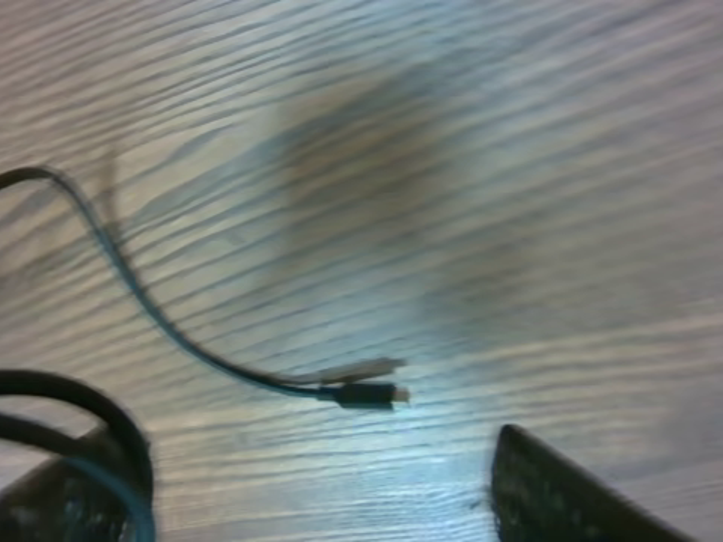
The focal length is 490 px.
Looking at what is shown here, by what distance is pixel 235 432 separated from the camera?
9.34 inches

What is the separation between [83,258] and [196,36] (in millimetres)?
107

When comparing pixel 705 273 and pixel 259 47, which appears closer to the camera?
pixel 259 47

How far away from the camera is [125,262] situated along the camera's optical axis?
20.8 cm

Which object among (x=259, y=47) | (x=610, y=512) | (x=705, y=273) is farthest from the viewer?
(x=705, y=273)

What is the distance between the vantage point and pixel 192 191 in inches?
7.74

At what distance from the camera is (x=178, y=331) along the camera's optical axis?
21.9 cm

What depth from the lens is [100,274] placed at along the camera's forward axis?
0.691 feet

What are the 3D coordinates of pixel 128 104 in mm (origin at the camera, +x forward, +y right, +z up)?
(185, -92, 66)

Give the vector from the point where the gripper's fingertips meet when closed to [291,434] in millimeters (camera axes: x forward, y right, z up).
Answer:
(141, -27, -45)

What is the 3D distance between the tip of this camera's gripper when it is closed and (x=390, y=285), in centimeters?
11.9

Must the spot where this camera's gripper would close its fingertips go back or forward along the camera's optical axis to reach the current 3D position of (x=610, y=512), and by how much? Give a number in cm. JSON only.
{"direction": "back", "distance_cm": 3.1}

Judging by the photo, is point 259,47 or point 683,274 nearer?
point 259,47

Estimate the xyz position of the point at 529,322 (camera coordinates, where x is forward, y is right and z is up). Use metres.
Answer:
(0.212, 0.070, -0.022)

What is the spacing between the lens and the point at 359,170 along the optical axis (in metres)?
0.192

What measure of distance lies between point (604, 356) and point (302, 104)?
0.164 m

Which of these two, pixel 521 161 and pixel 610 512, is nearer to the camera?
pixel 610 512

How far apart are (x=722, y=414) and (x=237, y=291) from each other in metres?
0.219

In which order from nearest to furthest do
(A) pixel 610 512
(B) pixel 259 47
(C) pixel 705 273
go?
1. (A) pixel 610 512
2. (B) pixel 259 47
3. (C) pixel 705 273

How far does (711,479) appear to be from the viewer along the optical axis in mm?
237

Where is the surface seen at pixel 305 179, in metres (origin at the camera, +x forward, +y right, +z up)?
(0.194, -0.023, 0.036)

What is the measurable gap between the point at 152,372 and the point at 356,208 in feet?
0.413

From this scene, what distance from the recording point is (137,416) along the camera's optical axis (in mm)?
236

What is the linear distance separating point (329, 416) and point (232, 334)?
0.197ft

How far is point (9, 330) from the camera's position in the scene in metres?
0.222

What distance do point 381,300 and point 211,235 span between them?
7.7cm

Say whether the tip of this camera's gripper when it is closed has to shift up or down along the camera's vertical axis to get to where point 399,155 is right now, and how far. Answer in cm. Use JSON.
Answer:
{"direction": "up", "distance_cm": 7.9}
